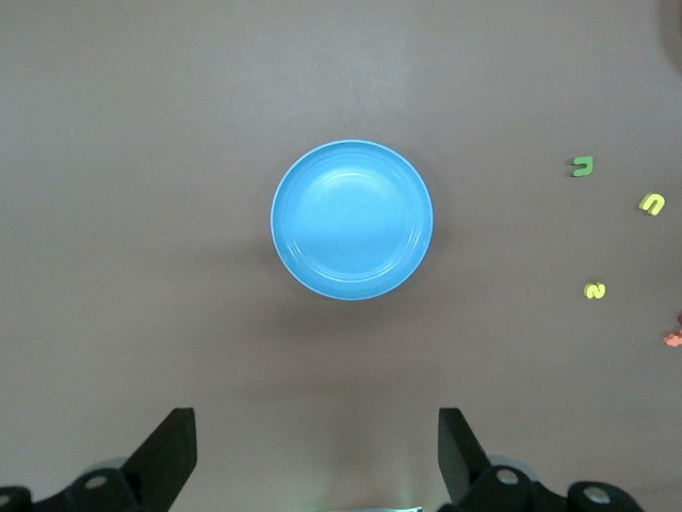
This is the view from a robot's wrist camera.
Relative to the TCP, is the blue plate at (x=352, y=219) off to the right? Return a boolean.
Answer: true
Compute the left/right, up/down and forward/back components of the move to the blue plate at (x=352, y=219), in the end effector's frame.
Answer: right: 19 mm / up: 83 mm / forward: 365 mm
